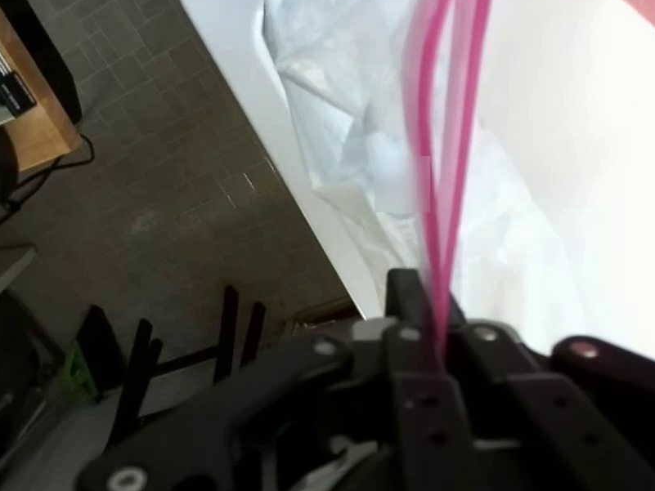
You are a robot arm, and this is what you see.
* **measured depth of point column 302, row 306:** 5.6ft
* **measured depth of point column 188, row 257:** 5.5ft
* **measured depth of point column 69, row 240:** 5.6ft
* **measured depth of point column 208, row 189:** 5.1ft
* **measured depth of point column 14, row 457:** 5.9ft
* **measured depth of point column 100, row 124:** 4.9ft
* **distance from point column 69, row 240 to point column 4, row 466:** 2.2ft
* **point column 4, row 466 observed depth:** 5.6ft
